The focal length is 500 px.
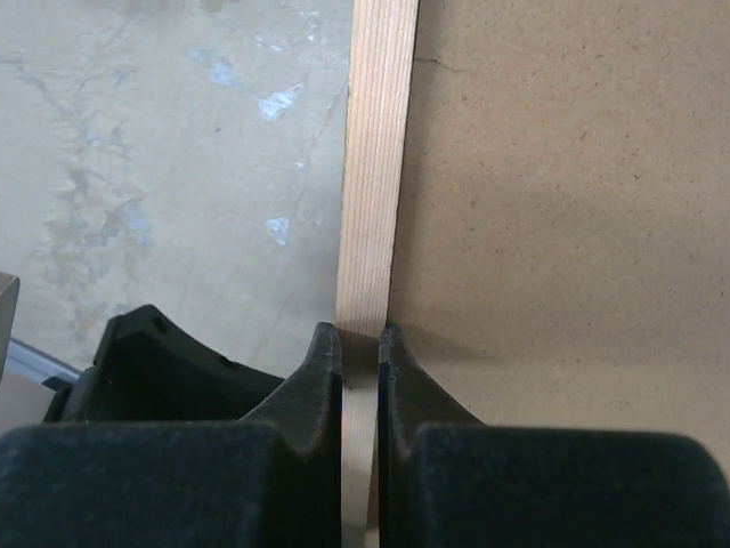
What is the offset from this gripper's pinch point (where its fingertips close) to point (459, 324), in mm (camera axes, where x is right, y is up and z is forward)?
(31, 1, 10)

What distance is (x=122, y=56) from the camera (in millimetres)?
293

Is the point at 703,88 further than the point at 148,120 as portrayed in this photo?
No

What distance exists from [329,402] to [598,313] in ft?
0.353

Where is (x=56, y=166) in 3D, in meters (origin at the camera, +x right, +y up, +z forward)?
(-0.213, 0.074, 0.341)

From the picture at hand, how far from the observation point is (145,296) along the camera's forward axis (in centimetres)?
35.2

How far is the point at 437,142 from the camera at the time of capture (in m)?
0.140

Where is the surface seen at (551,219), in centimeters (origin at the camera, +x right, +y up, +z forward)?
(5.6, 1.6, 14.7)

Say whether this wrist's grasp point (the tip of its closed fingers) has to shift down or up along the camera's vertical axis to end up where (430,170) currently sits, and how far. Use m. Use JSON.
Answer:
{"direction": "up", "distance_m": 0.047}

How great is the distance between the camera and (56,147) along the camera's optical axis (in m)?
0.336

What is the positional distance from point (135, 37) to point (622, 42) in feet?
0.867

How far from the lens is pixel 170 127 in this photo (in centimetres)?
29.8

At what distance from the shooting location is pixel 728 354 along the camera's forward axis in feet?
0.527

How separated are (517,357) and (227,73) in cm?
21.7

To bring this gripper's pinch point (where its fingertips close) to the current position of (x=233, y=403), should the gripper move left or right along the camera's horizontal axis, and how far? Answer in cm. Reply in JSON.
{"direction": "left", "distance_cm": 5.1}

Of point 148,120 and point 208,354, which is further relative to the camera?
point 148,120

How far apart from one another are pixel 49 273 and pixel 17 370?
0.124 metres

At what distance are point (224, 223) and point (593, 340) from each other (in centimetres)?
22.4

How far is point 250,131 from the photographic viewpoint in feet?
0.919

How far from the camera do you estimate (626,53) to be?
13.2 centimetres

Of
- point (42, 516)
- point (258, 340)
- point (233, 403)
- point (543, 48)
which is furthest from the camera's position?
point (258, 340)

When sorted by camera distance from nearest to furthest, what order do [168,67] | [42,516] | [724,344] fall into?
[42,516], [724,344], [168,67]

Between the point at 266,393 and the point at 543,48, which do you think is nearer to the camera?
the point at 543,48

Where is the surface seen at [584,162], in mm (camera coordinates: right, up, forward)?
(63, 32, 142)

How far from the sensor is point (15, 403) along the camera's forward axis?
13.7 centimetres

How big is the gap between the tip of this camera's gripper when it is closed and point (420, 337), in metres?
0.023

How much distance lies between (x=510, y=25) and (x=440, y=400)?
0.330 ft
